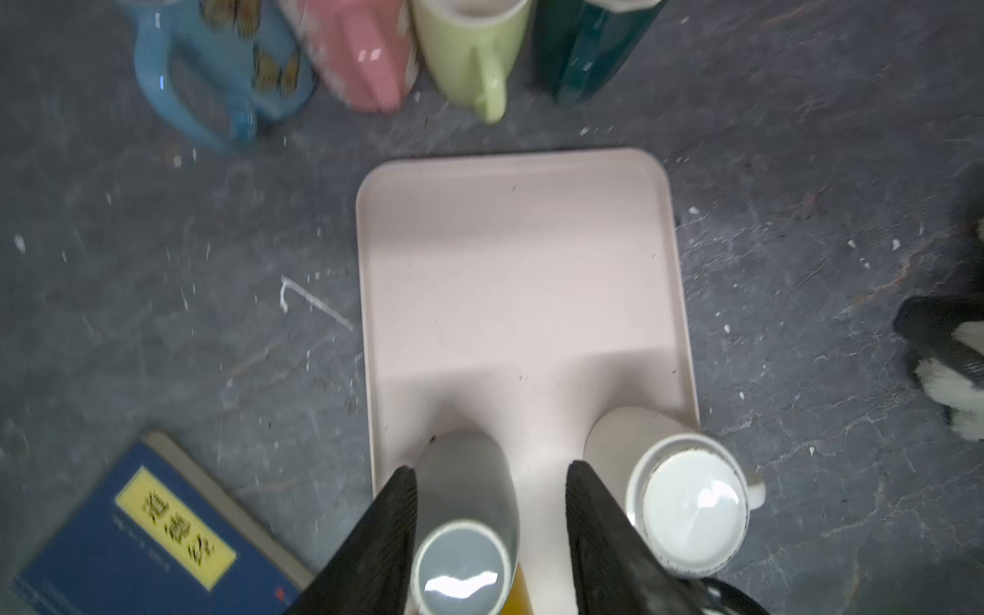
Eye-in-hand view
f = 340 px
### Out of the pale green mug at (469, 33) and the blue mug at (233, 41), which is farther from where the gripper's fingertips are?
the blue mug

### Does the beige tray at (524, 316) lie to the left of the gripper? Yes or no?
no

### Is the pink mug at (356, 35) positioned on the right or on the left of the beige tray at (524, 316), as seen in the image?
left

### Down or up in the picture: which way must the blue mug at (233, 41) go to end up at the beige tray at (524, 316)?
down

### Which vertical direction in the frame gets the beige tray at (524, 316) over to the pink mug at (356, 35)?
up

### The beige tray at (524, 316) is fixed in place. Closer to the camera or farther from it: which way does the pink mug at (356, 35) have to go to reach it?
farther

